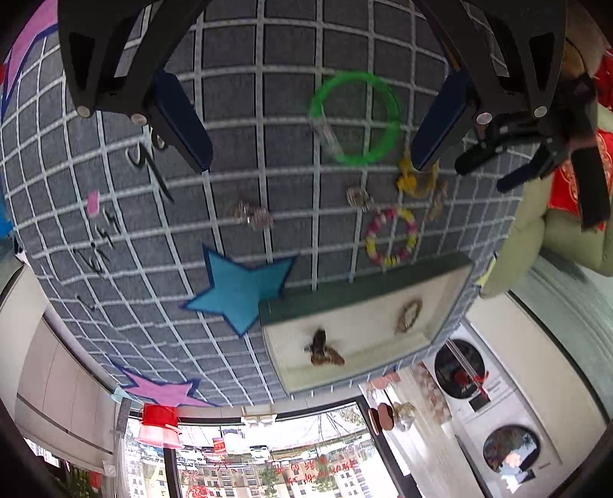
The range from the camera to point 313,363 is 30.3cm.
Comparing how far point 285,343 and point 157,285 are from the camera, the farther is point 285,343.
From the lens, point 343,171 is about 18.8cm away.
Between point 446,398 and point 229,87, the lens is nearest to point 229,87.
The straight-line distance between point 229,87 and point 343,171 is 11.2cm.
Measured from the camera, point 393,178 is 20.4cm away.
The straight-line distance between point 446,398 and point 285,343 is 185.2cm.
